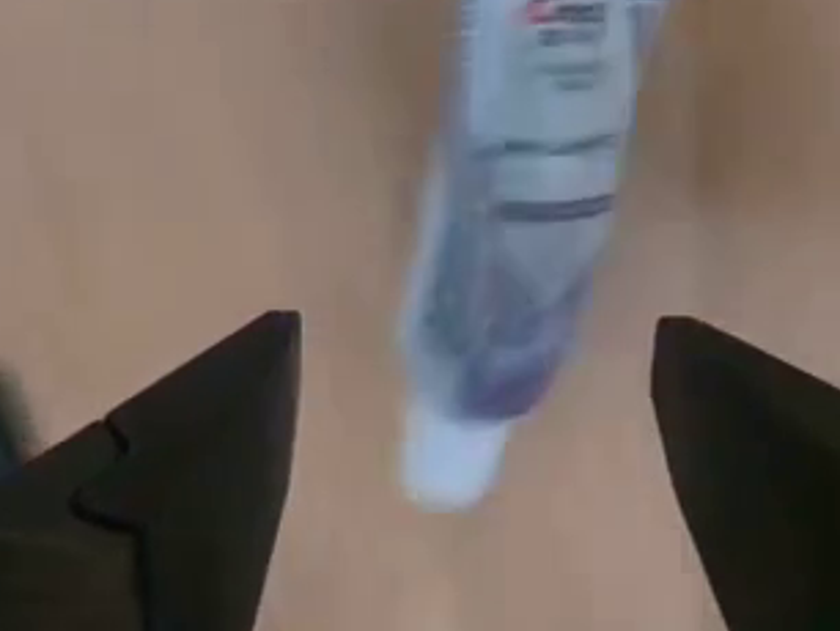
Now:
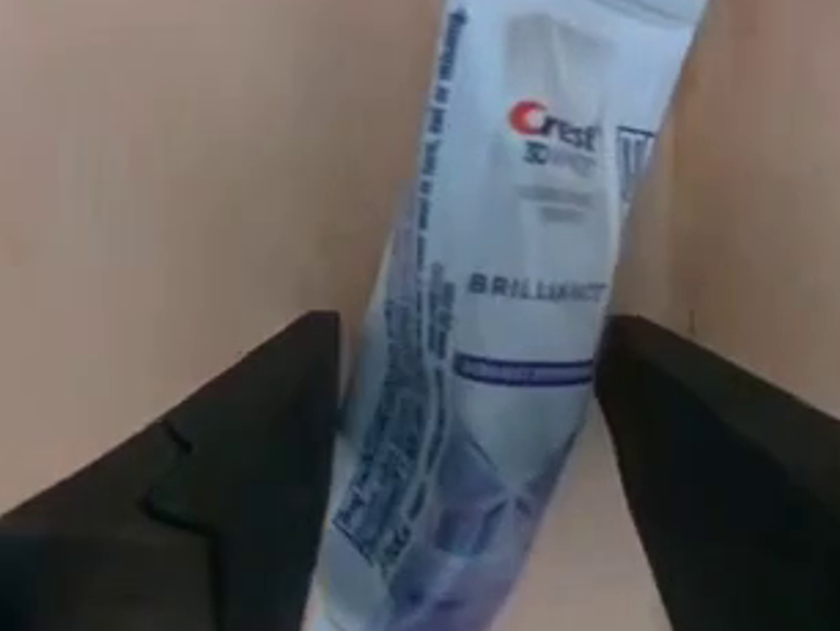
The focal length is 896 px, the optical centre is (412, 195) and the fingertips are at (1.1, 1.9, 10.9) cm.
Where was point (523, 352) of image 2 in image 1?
[549, 196]
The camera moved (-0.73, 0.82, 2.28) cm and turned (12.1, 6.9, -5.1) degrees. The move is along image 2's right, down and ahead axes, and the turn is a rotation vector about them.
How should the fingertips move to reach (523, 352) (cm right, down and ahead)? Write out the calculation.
In image 1: (549, 196)
Lens distortion: small
Without the rotation = (549, 196) rotated by (-12.1, -6.9, 5.1) degrees = (433, 395)
Shift in x = 433 - 523 = -90 px
Pixels from centre = 433 - 412 = 21 px
Depth = (focal length * move right - pixels from centre * move ahead) / shift = (896 * (-0.73) - 21 * 2.28) / (-90) = (-654.08 - 47.88) / (-90) = -701.96 / (-90) = 7.8 cm
Right of the camera = (x - centre x) * depth / focal length = (523 - 412) * 7.8 / 896 = 1.0 cm
Down from the camera = (y - centre y) * depth / focal length = (352 - 195) * 7.8 / 896 = 1.4 cm
Offset = (right, down, depth) - fingertips = (1.0, 1.4, 7.8) - (1.1, 1.9, 10.9) = (-0.1, -0.5, -3.1) cm
Between the fingers? maybe
